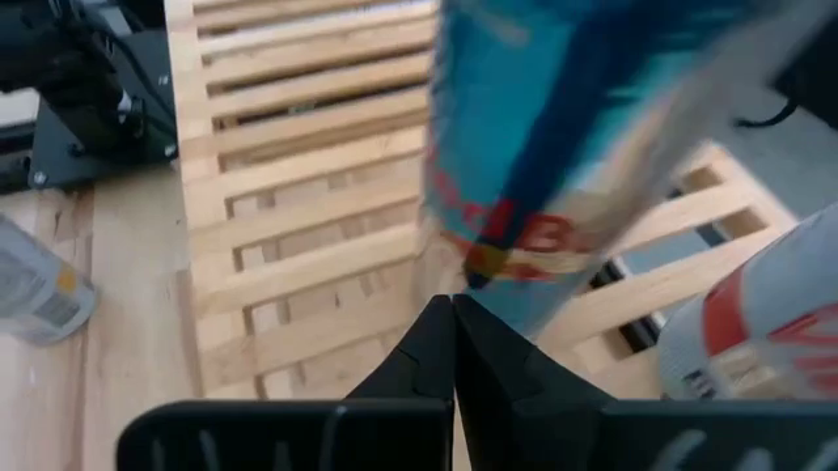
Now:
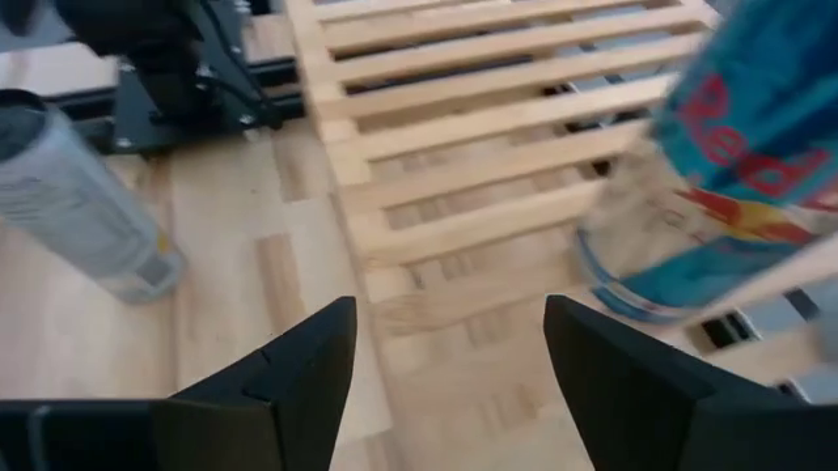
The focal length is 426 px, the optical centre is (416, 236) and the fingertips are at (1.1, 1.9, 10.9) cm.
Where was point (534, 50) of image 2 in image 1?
[408, 79]
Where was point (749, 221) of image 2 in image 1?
[493, 262]
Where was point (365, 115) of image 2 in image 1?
[233, 151]
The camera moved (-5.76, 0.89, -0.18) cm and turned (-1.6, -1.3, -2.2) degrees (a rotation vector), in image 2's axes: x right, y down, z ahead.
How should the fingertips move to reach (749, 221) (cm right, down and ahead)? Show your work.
In image 1: (493, 262)
Lens distortion: small
Corrected for the turn = (493, 262) rotated by (1.6, 1.3, 2.2) degrees = (502, 253)
Shift in x = 502 - 749 = -247 px
Pixels from centre = 502 - 416 = 86 px
Depth = (focal length · move right - pixels from centre · move ahead) / shift = (426 · (-5.76) - 86 · (-0.18)) / (-247) = (-2453.76 - (-15.48)) / (-247) = -2438.28 / (-247) = 9.9 cm
Right of the camera = (x - centre x) · depth / focal length = (749 - 416) · 9.9 / 426 = 7.7 cm
Down from the camera = (y - centre y) · depth / focal length = (221 - 236) · 9.9 / 426 = -0.3 cm
From the fingertips = (right, down, depth) - fingertips = (7.7, -0.3, 9.9) - (1.1, 1.9, 10.9) = (6.6, -2.2, -1.0) cm
Would the fingertips close on that exact spot? no
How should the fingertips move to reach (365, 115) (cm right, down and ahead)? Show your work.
In image 1: (233, 151)
Lens distortion: small
Corrected for the turn = (233, 151) rotated by (1.6, 1.3, 2.2) degrees = (247, 133)
Shift in x = 247 - 365 = -118 px
Pixels from centre = 247 - 416 = -169 px
Depth = (focal length · move right - pixels from centre · move ahead) / shift = (426 · (-5.76) - (-169) · (-0.18)) / (-118) = (-2453.76 - 30.42) / (-118) = -2484.18 / (-118) = 21.1 cm
Right of the camera = (x - centre x) · depth / focal length = (365 - 416) · 21.1 / 426 = -2.5 cm
Down from the camera = (y - centre y) · depth / focal length = (115 - 236) · 21.1 / 426 = -6.0 cm
From the fingertips = (right, down, depth) - fingertips = (-2.5, -6.0, 21.1) - (1.1, 1.9, 10.9) = (-3.6, -7.9, 10.2) cm
Would the fingertips close on that exact spot? no
